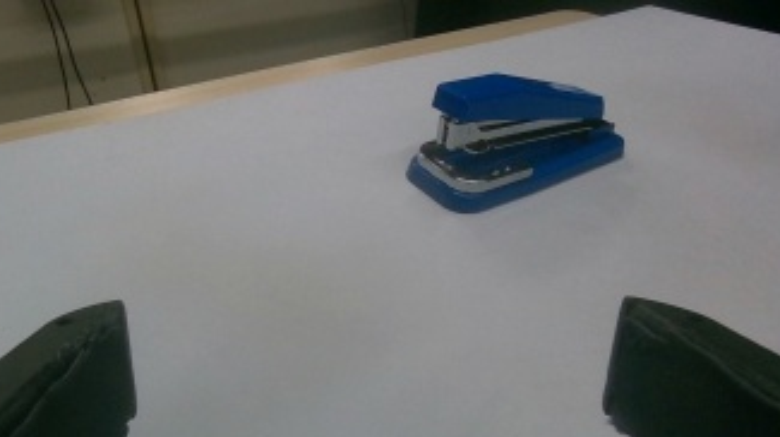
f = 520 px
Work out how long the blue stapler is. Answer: That's around 0.118 metres.
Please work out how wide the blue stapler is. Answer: I'd estimate 0.067 metres.
